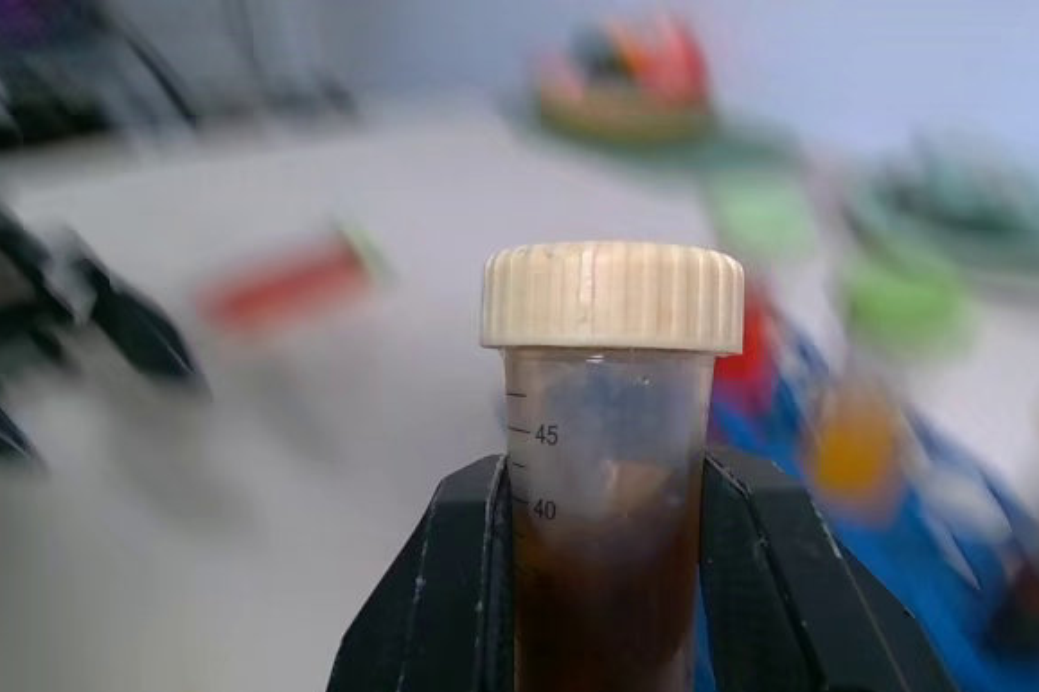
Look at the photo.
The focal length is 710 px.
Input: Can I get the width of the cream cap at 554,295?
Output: 1.2 centimeters
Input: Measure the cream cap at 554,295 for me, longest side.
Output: 3.3 centimeters
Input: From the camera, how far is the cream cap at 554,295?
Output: 8.3 centimeters
